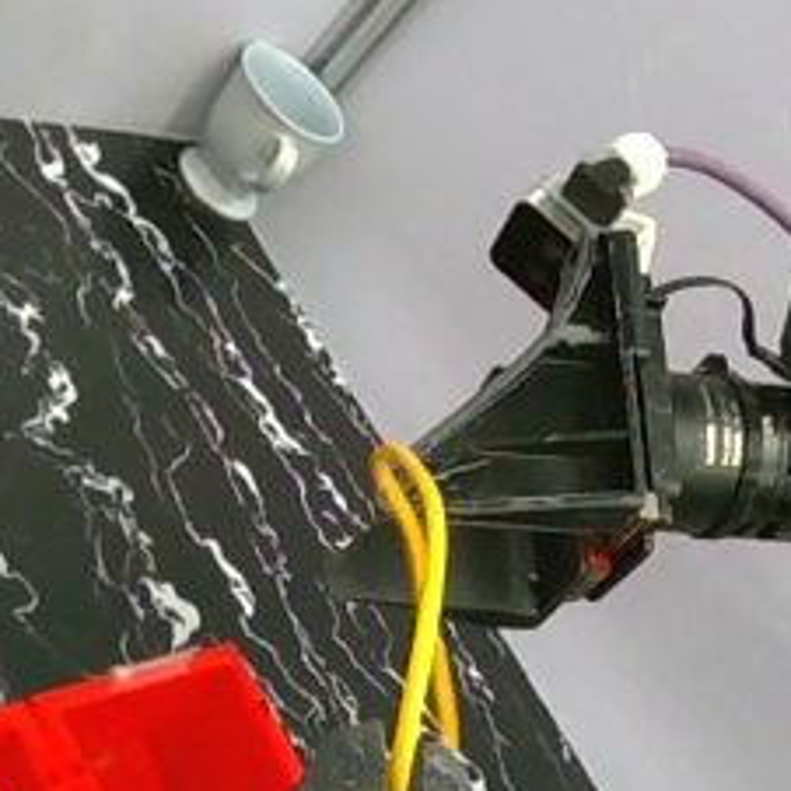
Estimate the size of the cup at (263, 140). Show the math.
Physical span ≈ 11.9 cm
Edges: (219, 216), (306, 68)
Span in the image = √((306 - 219)² + (216 - 68)²) = 172 px
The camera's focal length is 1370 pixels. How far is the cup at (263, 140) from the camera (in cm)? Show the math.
Distance = focal length × physical span / span in the image = 1370 × 11.9 / 172 = 94.8 cm
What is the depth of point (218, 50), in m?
0.925
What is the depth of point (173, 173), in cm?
96.2
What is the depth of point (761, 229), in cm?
84.5
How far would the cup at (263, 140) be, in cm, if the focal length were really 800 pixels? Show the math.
Distance = focal length × physical span / span in the image = 800 × 11.9 / 172 = 55.3 cm
